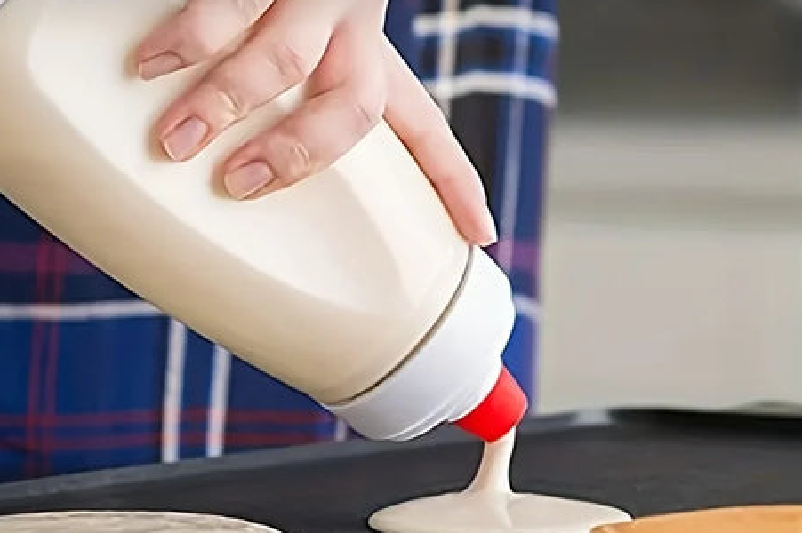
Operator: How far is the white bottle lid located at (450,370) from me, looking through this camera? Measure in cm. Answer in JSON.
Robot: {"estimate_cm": 96.9}
